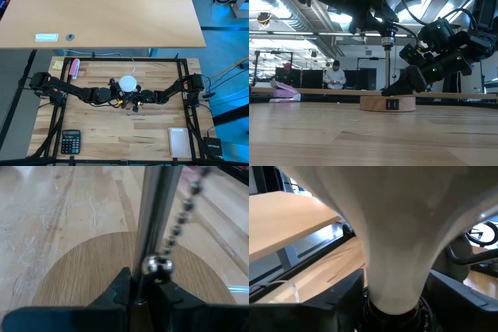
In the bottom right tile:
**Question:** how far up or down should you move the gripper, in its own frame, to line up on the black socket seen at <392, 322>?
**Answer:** 1.0 cm down

